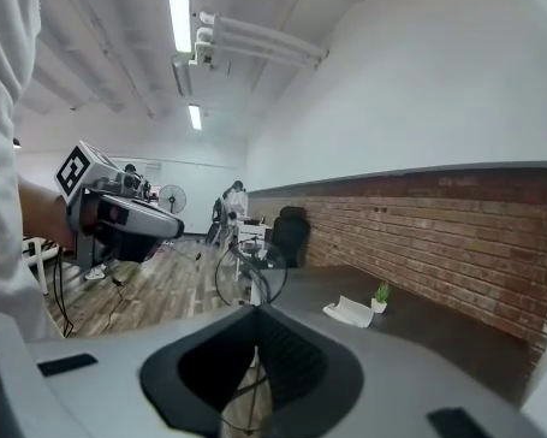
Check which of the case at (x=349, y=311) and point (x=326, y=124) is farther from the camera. point (x=326, y=124)
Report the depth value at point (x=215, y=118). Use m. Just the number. 4.192
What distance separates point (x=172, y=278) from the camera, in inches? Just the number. 93.4
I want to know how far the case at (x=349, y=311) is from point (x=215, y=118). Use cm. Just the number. 495.0
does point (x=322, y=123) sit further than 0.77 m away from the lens Yes.
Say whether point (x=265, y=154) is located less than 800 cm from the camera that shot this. Yes.
